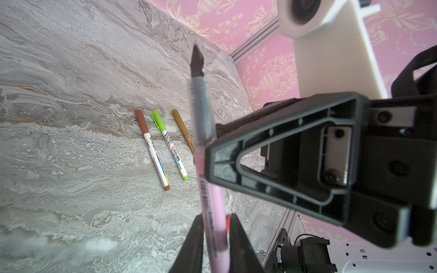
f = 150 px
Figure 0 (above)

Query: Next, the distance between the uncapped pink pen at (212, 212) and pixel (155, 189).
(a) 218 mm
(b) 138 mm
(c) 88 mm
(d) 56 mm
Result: a
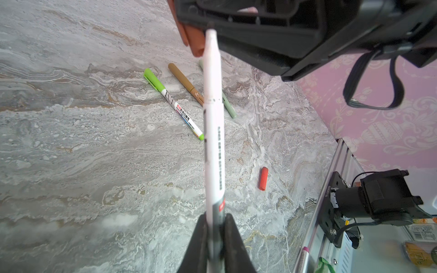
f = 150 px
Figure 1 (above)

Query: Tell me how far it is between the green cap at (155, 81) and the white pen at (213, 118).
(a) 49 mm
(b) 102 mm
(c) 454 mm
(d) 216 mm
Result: d
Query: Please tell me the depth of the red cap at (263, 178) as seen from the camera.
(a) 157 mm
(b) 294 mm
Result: b
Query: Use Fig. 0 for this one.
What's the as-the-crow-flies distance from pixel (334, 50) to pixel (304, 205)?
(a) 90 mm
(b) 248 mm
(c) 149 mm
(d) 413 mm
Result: a
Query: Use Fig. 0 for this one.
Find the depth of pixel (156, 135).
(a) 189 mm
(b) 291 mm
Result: b
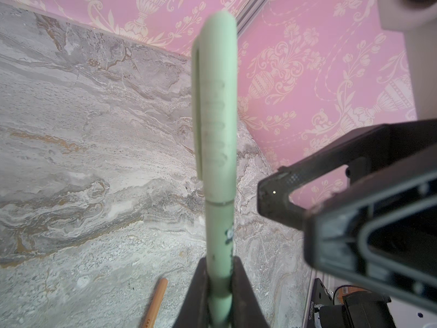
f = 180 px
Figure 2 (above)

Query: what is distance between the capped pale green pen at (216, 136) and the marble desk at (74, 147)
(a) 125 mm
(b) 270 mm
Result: b
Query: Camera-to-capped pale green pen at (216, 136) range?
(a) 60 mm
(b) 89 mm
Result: a
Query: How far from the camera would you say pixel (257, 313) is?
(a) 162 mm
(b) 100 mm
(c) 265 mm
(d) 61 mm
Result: d
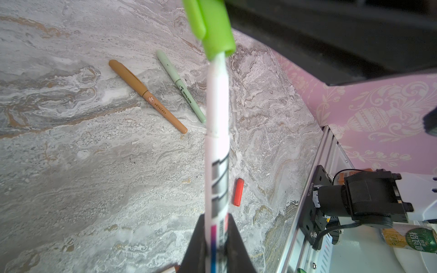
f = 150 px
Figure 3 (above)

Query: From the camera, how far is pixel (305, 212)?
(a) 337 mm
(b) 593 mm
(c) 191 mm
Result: a
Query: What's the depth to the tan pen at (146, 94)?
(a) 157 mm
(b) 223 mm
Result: b
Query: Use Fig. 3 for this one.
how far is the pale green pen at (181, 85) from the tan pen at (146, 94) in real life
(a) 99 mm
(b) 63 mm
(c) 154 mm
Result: b
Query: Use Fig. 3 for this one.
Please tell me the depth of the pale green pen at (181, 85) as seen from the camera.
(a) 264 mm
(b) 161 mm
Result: a
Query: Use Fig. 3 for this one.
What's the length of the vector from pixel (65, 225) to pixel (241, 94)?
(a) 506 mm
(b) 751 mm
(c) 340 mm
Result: c
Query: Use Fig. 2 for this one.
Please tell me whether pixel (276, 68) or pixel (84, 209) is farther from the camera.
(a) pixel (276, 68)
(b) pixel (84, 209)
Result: a
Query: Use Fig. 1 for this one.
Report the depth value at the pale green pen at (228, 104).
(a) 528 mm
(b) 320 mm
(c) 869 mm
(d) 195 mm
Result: b
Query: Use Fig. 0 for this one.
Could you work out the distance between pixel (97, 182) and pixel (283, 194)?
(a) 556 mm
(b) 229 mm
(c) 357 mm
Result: b
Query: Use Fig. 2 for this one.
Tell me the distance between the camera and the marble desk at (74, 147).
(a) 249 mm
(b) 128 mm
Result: a
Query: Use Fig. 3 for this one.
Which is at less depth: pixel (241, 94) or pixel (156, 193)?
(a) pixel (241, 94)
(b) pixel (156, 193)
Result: b
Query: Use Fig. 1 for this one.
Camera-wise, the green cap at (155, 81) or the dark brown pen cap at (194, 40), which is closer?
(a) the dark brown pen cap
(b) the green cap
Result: a
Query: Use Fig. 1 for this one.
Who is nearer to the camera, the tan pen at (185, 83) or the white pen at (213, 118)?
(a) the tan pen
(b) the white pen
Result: b
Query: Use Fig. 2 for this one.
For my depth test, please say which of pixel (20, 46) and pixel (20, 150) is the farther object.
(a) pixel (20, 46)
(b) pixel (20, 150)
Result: a
